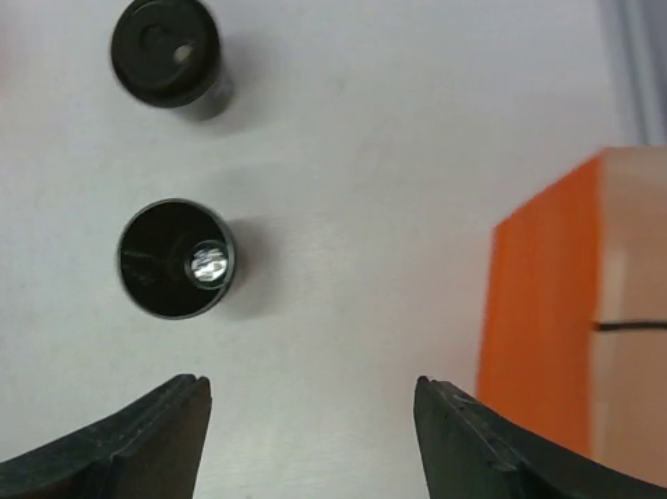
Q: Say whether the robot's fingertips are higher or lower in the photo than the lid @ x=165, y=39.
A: lower
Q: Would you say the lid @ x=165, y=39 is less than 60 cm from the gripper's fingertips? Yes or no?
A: yes
